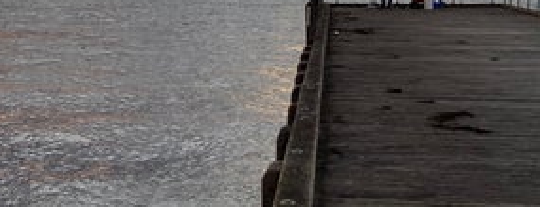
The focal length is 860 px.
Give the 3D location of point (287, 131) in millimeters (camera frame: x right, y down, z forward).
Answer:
(139, 240, 7351)

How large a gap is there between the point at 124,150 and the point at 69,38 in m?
25.6

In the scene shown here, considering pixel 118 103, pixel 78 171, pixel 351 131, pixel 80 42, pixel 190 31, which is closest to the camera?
pixel 351 131

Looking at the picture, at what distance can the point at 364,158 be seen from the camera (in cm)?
652

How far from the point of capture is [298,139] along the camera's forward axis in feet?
21.2

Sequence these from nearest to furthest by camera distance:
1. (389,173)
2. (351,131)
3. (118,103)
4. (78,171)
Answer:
(389,173) < (351,131) < (78,171) < (118,103)

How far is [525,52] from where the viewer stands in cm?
1482

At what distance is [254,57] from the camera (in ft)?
106

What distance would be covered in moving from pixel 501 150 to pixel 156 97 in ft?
49.5

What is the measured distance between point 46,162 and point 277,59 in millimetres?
18646

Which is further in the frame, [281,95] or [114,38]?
[114,38]

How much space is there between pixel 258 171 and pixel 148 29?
110 ft

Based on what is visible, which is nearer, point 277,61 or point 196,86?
point 196,86

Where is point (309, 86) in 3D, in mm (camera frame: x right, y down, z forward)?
(424, -187, 9399)

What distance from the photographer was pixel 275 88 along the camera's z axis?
78.7ft

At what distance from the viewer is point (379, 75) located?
1161 cm

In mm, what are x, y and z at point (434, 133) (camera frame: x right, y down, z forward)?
(1411, 258, 7562)

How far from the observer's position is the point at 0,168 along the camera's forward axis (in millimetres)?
13347

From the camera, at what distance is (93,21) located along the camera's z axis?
174 feet

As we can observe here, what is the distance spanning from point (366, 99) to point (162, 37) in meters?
32.6

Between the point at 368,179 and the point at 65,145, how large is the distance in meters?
10.3

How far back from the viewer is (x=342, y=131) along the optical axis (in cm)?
751
